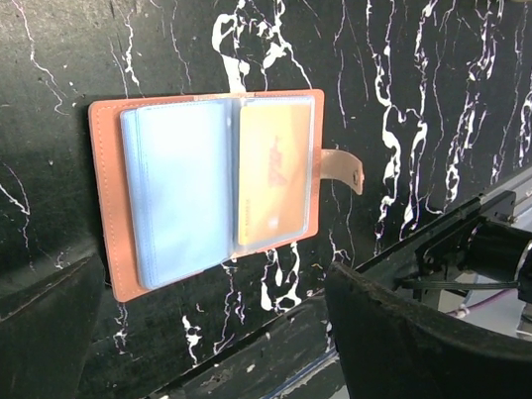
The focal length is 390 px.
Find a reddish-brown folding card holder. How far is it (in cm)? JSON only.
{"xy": [107, 197], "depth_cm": 19.4}
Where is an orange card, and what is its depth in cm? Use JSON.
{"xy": [275, 171], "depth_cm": 24.6}
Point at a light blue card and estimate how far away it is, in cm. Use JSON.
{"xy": [179, 190], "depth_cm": 21.0}
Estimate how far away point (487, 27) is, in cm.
35.8
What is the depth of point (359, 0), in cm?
26.1
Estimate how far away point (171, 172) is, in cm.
20.4
